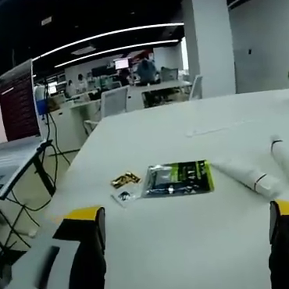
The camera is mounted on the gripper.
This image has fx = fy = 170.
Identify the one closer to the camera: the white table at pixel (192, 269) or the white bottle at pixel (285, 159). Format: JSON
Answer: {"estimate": "white table"}
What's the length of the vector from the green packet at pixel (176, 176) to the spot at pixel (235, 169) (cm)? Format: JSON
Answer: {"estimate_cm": 14.1}
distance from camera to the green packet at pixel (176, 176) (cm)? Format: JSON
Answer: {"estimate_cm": 39.1}
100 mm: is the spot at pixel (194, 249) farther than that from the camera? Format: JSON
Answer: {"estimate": true}
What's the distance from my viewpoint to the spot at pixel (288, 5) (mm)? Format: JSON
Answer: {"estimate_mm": 1175}
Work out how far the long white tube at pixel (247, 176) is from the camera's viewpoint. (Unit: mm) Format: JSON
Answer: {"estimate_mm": 290}
